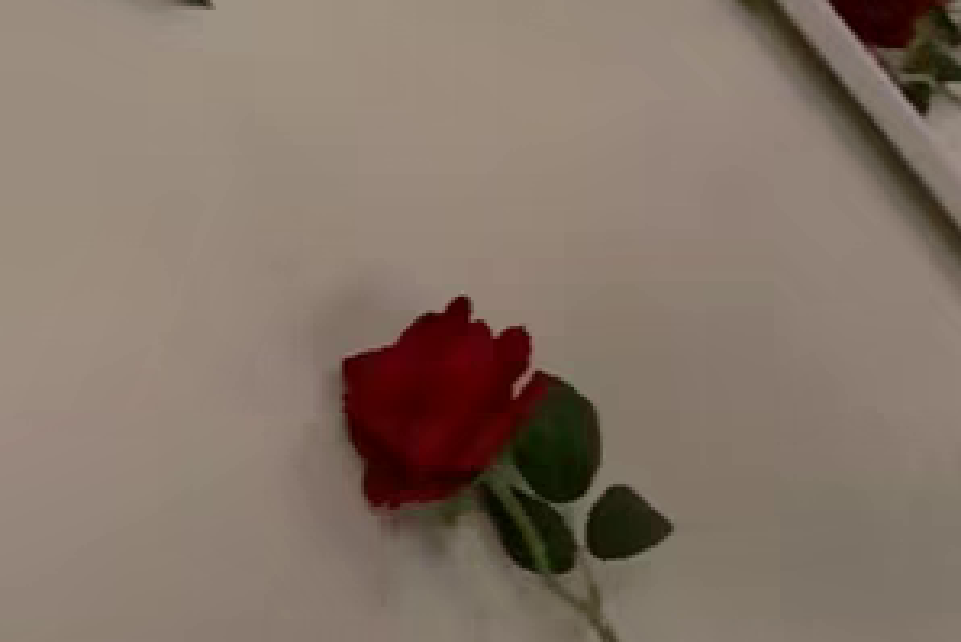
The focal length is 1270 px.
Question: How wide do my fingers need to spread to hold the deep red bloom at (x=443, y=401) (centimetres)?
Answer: 8.1 centimetres

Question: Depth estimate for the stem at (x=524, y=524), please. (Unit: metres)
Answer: 0.545 metres

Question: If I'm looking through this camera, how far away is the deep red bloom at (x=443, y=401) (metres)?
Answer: 0.495 metres

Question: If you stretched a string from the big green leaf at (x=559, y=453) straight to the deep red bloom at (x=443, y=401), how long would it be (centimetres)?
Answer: 8.4 centimetres

